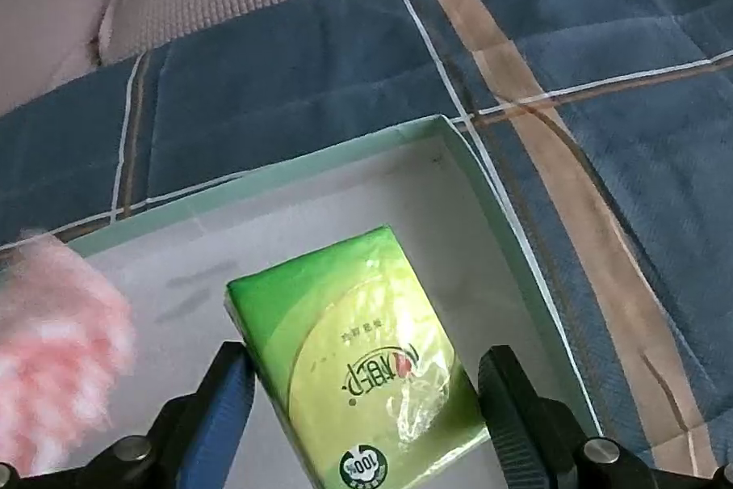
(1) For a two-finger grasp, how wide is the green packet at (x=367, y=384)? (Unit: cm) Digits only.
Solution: 4.4
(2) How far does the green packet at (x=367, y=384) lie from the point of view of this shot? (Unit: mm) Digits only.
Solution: 113
